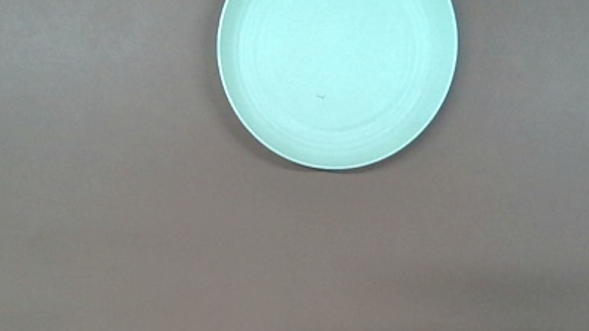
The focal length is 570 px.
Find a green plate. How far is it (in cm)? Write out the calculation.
Pixel: (336, 34)
Opposite edges: (218, 44), (457, 44)
Span in pixels = 457 − 218 = 239 px
Actual span ≈ 22.6 cm
Distance from the camera = focal length × actual span ÷ span in pixels = 570 × 22.6 ÷ 239 = 53.9 cm
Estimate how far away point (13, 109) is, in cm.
57.5
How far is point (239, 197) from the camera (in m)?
0.585
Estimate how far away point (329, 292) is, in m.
0.601
